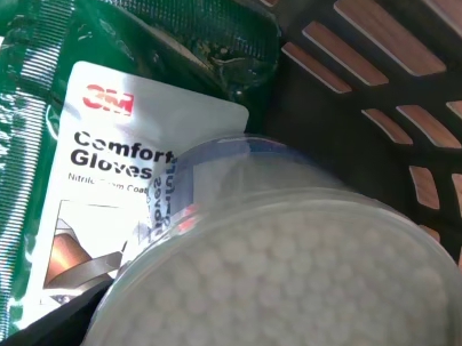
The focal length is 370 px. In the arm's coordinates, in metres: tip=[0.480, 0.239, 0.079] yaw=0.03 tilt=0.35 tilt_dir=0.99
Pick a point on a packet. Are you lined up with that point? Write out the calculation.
Packet: pixel (70, 35)
Spot straight below the gripper: (279, 300)
Gap right in the picture ~ -0.059 m
Gap up in the picture ~ 0.071 m
Picture right, in the arm's axes = (cos(yaw), sin(yaw)) = (cos(0.03), sin(0.03)) = (1.000, 0.030)
Picture up, in the arm's axes = (-sin(yaw), cos(yaw)) = (-0.030, 1.000)
Move = gap right * picture right + gap up * picture up = -0.059 * (1.000, 0.030) + 0.071 * (-0.030, 1.000) = (-0.061, 0.069) m
Target = tip + move = (0.480, 0.239) + (-0.061, 0.069) = (0.419, 0.308) m
Length of the move = sqrt((-0.061)**2 + 0.069**2) = 0.092 m
Lined up (within 0.02 m)? 0.092 >= 0.02, so no
